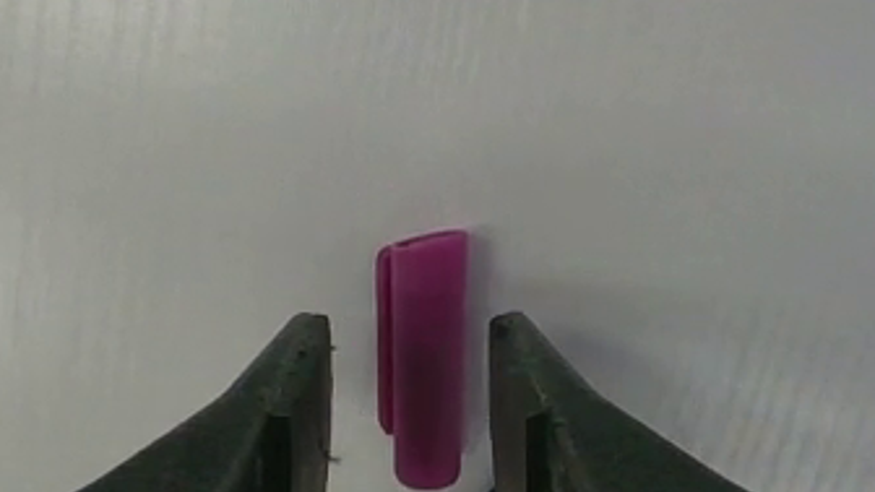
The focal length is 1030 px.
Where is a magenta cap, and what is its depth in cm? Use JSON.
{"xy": [425, 269], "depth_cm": 15.5}
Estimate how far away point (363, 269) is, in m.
0.17
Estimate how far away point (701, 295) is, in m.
0.16
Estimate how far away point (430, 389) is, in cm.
16.1
